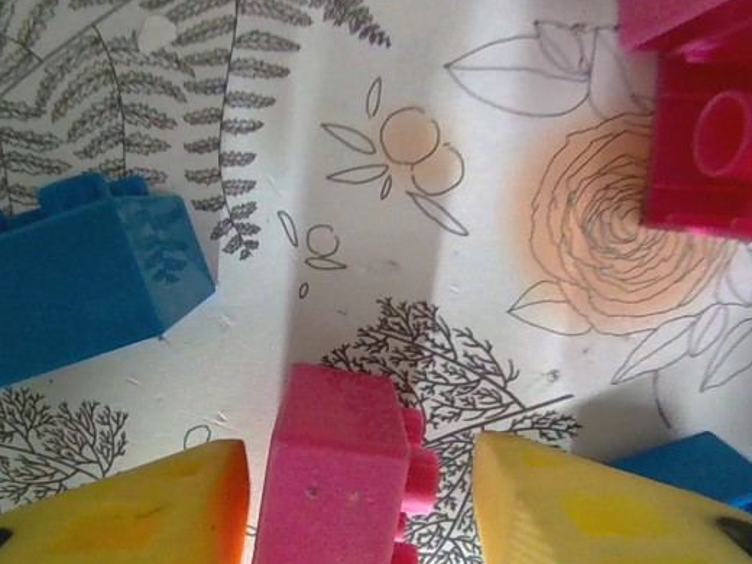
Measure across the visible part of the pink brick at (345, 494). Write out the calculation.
Actual size: about 2.4 cm
Opposite edges: (265, 482), (430, 507)
Size in the image = sqrt((430 - 265)^2 + (507 - 482)^2) = 167 px
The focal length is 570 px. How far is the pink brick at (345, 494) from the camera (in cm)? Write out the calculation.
Depth = focal length * actual size / size in the image = 570 * 2.4 / 167 = 8.2 cm
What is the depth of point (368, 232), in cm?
10.4
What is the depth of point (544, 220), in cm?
10.4
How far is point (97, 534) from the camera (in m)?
0.070
